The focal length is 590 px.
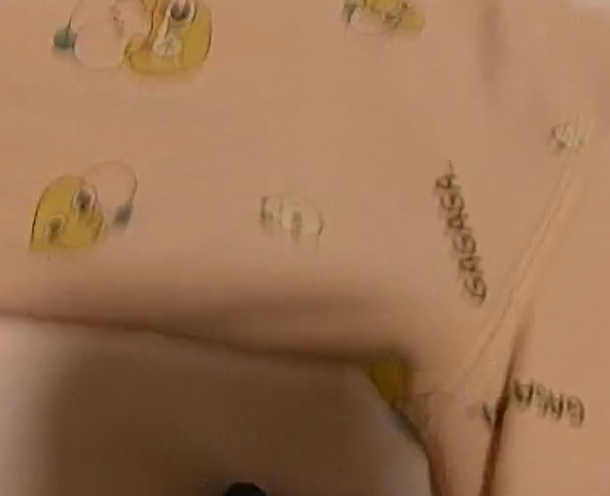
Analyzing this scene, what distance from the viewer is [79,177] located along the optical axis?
130 mm

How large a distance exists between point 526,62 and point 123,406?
14.9 cm

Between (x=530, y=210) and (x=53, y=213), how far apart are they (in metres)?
0.115

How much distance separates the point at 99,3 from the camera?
0.534 ft

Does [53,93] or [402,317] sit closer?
[402,317]

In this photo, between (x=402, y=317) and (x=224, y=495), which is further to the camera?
(x=402, y=317)

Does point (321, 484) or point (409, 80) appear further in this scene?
point (409, 80)

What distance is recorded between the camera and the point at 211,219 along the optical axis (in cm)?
12.8

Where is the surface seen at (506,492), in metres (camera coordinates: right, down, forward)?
(0.038, 0.048, 0.102)

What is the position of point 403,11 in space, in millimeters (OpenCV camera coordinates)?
(27, -76, 174)

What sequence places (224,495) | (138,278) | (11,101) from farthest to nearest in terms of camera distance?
(11,101)
(138,278)
(224,495)

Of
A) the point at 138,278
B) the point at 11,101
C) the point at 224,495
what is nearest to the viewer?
the point at 224,495

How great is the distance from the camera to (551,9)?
0.186 metres

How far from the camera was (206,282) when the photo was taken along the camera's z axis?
120mm

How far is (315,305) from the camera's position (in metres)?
0.119

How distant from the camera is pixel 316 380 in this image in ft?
0.372

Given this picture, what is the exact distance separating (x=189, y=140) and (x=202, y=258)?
33 millimetres

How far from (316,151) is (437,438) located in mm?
73

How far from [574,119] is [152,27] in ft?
0.418

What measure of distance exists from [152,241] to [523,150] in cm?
9.8

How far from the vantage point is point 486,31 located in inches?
6.84

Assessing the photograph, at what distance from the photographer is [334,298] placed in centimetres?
12.0

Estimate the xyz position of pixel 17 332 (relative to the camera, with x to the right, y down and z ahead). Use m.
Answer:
(-0.062, 0.014, 0.112)
